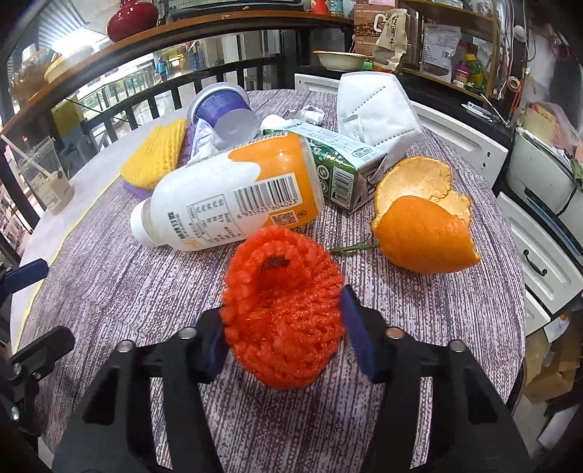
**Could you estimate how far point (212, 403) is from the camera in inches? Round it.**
4 inches.

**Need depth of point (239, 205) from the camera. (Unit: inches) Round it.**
4 inches.

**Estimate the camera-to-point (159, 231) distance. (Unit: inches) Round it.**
5 inches.

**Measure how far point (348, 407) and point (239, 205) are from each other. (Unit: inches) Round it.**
5 inches.

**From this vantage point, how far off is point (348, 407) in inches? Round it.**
4 inches.

